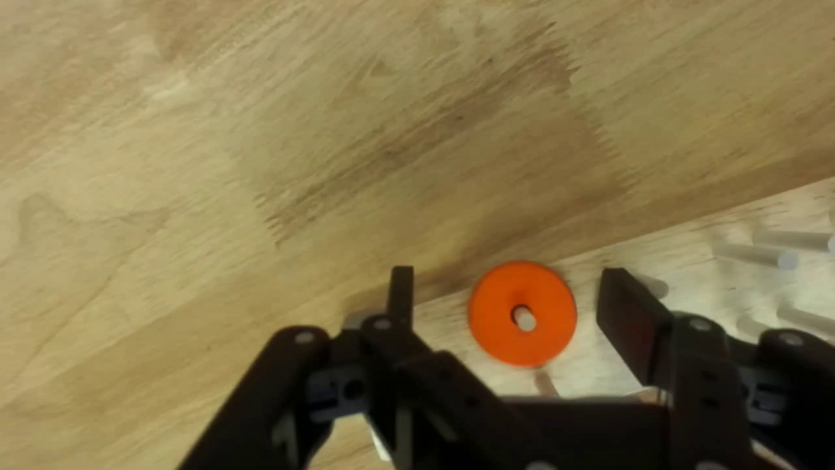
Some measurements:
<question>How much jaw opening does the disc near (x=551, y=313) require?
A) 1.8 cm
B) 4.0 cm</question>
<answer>B</answer>
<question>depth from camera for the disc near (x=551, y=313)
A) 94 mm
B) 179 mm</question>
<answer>B</answer>
